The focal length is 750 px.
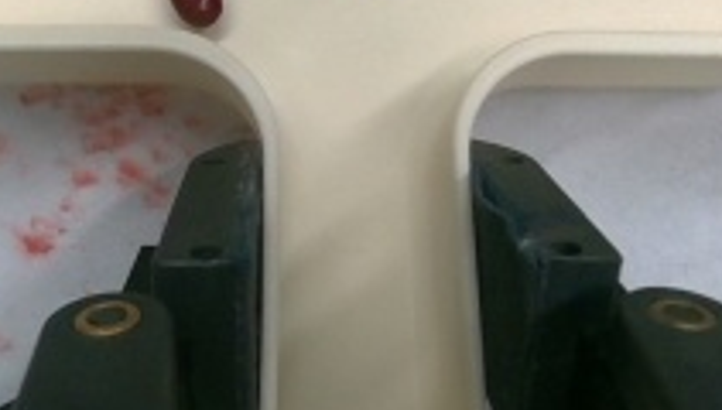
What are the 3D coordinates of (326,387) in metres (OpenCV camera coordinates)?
(-0.005, 0.024, 0.096)

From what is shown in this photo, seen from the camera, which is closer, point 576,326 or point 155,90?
point 576,326

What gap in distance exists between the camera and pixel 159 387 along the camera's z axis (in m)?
0.06

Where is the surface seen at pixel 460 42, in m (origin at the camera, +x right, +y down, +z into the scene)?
(0.014, -0.023, 0.110)

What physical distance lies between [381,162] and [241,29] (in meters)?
0.03

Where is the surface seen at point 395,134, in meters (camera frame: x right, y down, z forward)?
(0.005, -0.010, 0.105)

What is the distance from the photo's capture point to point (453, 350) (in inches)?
3.71

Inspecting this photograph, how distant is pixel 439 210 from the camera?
9.8 centimetres

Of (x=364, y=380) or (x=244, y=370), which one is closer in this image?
(x=244, y=370)

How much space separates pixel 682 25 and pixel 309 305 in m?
0.07

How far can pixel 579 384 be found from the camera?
0.236 ft

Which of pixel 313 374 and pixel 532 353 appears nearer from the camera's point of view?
pixel 532 353

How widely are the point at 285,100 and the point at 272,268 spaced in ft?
0.09

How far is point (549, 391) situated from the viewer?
0.07m

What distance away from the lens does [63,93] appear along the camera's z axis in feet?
0.36

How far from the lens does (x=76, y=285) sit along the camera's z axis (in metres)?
0.10

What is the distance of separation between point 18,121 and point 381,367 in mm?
64

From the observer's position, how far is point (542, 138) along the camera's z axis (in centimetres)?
11.1

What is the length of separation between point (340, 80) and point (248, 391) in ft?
0.17

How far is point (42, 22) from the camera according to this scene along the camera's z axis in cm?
10.3

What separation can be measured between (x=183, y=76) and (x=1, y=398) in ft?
0.17
